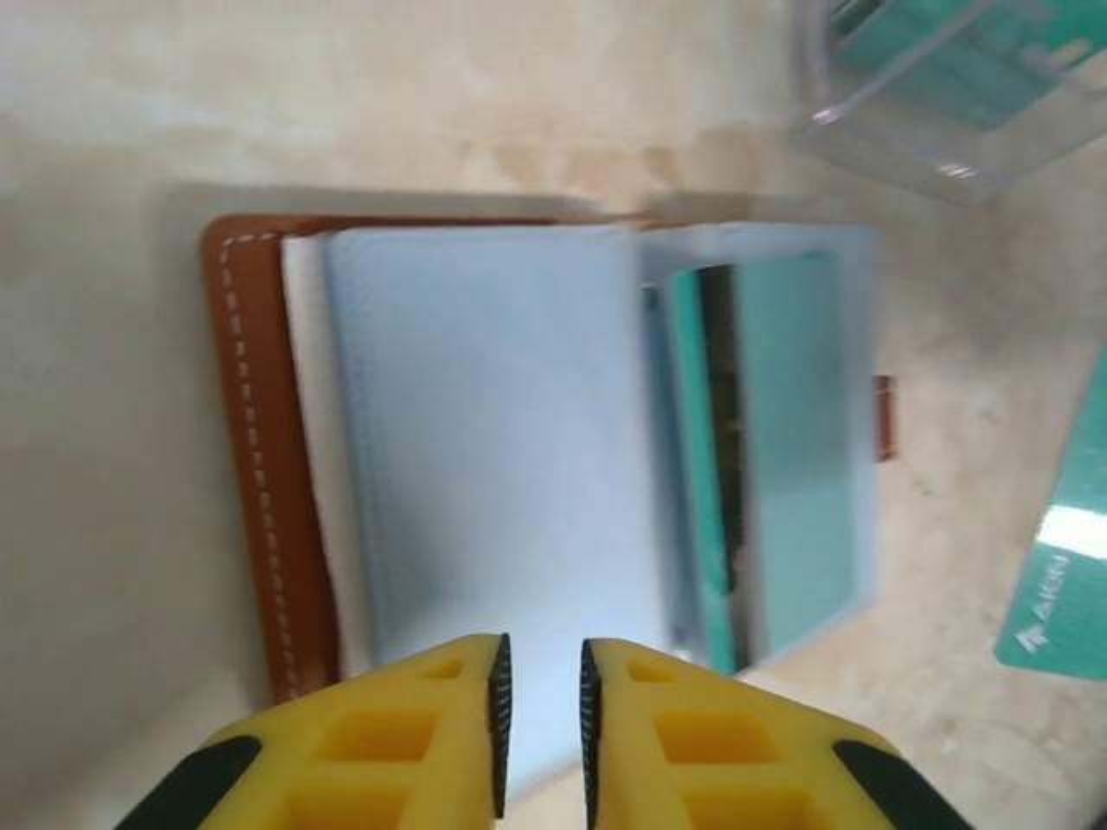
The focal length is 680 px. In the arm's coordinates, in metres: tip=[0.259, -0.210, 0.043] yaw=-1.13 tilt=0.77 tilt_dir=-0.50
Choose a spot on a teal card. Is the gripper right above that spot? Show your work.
Teal card: pixel (1064, 580)
Spot straight below the gripper: (483, 636)
Error right in the image ~ 0.082 m
Error up in the image ~ 0.008 m
Image right, in the arm's axes = (cos(yaw), sin(yaw)) = (cos(-1.13), sin(-1.13)) = (0.427, -0.904)
Image up, in the arm's axes = (-sin(yaw), cos(yaw)) = (0.904, 0.427)
Move = error right * image right + error up * image up = 0.082 * (0.427, -0.904) + 0.008 * (0.904, 0.427) = (0.042, -0.071) m
New position = tip + move = (0.259, -0.210) + (0.042, -0.071) = (0.301, -0.281) m
Distance to move = sqrt(0.042**2 + (-0.071)**2) = 0.082 m
Lined up (within 0.02 m)? 0.082 >= 0.02, so no
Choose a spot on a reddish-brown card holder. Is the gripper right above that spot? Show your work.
Reddish-brown card holder: pixel (260, 450)
Spot straight below the gripper: (483, 636)
Error right in the image ~ -0.031 m
Error up in the image ~ 0.030 m
Image right, in the arm's axes = (cos(yaw), sin(yaw)) = (cos(-1.13), sin(-1.13)) = (0.427, -0.904)
Image up, in the arm's axes = (-sin(yaw), cos(yaw)) = (0.904, 0.427)
Move = error right * image right + error up * image up = -0.031 * (0.427, -0.904) + 0.030 * (0.904, 0.427) = (0.014, 0.041) m
New position = tip + move = (0.259, -0.210) + (0.014, 0.041) = (0.273, -0.169) m
Distance to move = sqrt(0.014**2 + 0.041**2) = 0.043 m
Lined up (within 0.02 m)? 0.043 >= 0.02, so no
